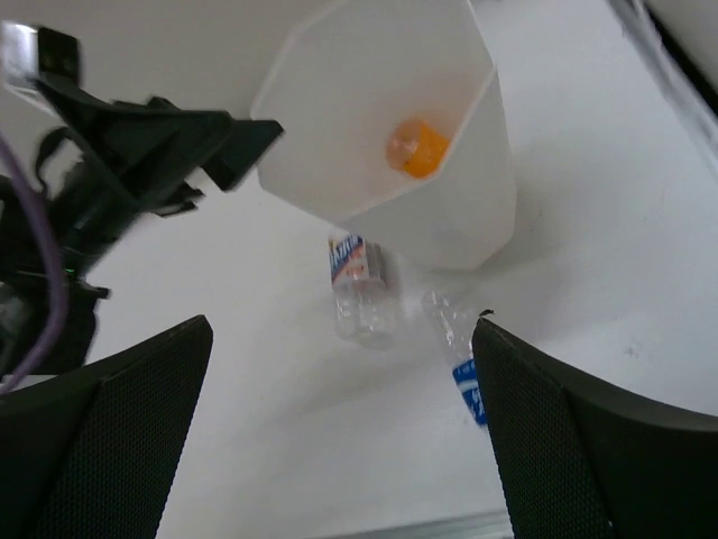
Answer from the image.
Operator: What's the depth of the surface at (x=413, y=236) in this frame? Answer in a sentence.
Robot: It's 15.7 inches away.
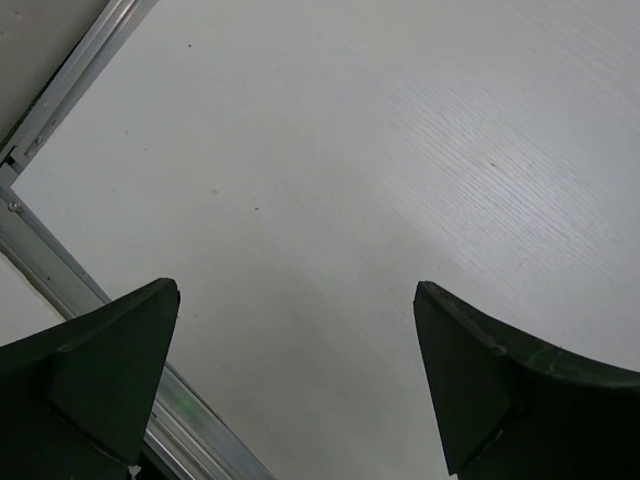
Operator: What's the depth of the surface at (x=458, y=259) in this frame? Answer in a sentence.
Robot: It's 12.5 inches away.
